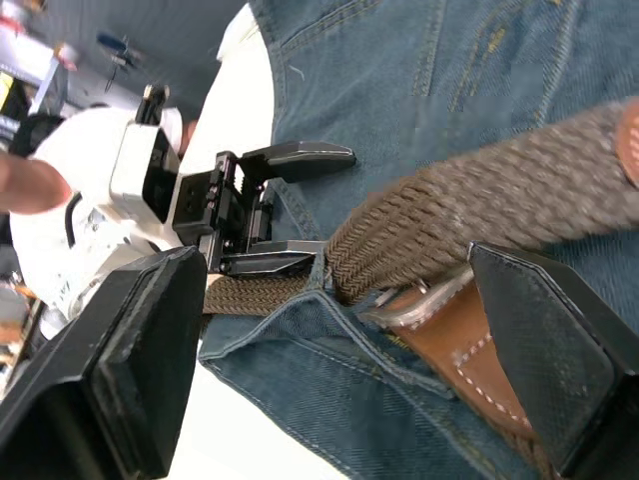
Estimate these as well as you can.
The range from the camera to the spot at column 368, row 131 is 23.4 centimeters.
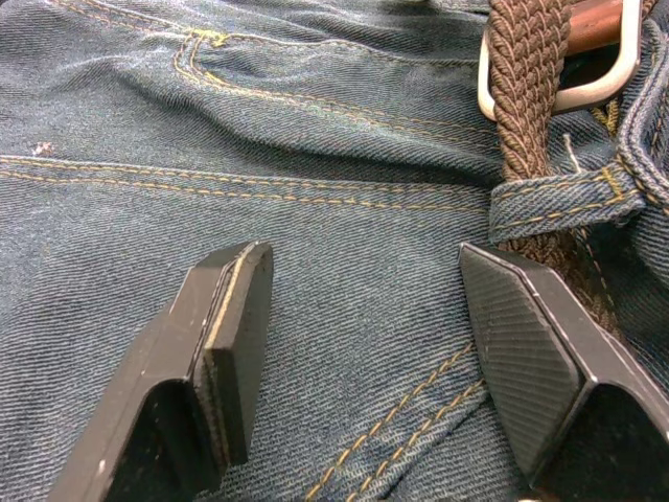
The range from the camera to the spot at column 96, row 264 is 11.1 centimeters.
